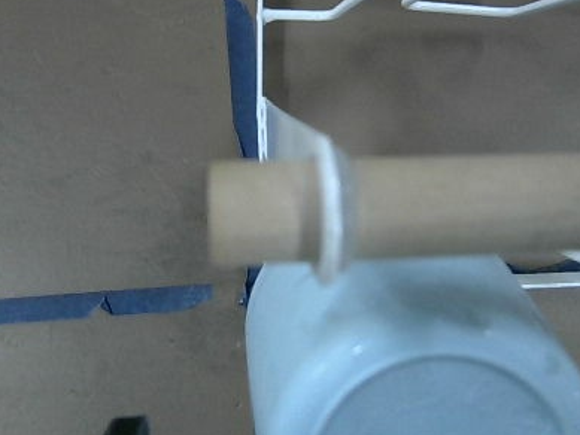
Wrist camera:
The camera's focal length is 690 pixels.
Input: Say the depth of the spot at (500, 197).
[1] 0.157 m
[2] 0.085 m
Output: [2] 0.085 m
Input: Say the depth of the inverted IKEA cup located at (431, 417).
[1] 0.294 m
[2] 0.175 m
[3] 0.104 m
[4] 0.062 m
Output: [3] 0.104 m
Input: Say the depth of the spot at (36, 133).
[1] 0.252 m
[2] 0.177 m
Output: [1] 0.252 m
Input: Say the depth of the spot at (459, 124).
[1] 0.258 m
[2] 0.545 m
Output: [1] 0.258 m
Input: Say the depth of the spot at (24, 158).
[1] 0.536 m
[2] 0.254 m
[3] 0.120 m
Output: [2] 0.254 m
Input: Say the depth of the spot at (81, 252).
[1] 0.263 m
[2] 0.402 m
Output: [1] 0.263 m
